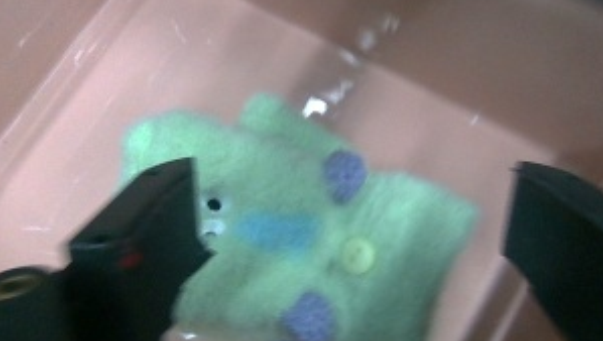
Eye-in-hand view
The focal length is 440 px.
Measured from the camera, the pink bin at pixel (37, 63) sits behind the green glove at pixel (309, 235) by 7.7 cm.
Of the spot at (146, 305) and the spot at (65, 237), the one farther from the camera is the spot at (65, 237).
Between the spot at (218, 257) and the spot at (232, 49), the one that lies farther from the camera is the spot at (232, 49).
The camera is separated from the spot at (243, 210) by 13.9 cm.
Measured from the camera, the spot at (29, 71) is 21.2 cm away.
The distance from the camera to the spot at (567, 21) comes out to 11.2 cm.
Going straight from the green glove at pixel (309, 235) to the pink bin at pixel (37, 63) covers 16.7 cm.
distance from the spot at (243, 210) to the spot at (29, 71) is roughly 14.7 cm
